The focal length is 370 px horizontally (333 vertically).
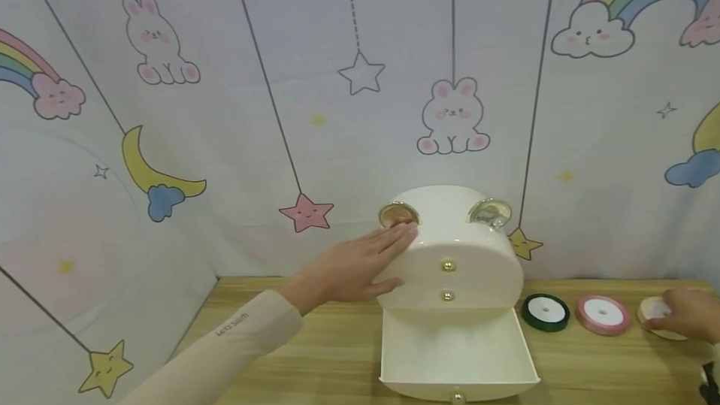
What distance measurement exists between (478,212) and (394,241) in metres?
0.14

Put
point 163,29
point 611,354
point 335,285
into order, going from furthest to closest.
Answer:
point 611,354
point 163,29
point 335,285

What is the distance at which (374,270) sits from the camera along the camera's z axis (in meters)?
0.49

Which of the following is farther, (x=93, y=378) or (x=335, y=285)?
(x=93, y=378)

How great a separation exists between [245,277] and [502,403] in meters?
0.58

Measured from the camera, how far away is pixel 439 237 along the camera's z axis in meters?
0.63

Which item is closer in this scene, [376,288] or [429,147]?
[376,288]

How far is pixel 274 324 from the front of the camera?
41.9 cm

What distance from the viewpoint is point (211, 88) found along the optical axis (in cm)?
57.2

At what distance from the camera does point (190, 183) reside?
2.328 ft

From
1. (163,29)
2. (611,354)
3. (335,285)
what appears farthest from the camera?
(611,354)

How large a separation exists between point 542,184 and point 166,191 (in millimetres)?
687

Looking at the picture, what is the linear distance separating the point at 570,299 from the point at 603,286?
7.9 cm

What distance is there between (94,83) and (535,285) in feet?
2.83

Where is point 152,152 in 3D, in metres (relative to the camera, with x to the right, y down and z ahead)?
(-0.380, -0.103, 0.678)

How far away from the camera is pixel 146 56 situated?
0.56 meters

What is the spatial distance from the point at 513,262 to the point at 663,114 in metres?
0.32

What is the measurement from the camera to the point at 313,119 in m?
0.59

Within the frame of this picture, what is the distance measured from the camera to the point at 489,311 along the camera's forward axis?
1.924 feet

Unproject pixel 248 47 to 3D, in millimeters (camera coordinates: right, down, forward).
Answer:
(-159, -247, 524)

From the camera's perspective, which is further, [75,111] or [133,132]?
[133,132]

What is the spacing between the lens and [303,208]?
69.5cm

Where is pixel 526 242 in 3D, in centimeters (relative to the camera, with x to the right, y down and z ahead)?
(31.6, 8.5, 69.6)
